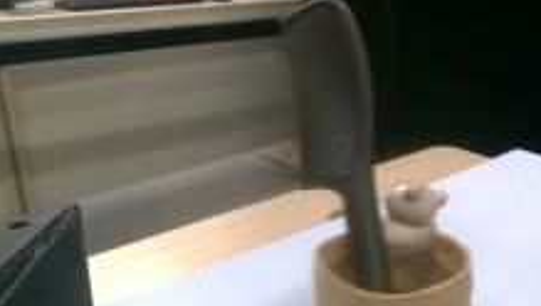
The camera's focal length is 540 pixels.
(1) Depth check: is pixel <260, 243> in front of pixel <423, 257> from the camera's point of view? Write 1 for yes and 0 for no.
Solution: 0
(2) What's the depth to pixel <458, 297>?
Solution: Approx. 23.9cm.
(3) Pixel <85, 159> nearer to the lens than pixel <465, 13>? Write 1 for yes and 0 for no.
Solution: 0
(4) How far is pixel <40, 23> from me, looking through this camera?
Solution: Approx. 128.1cm.
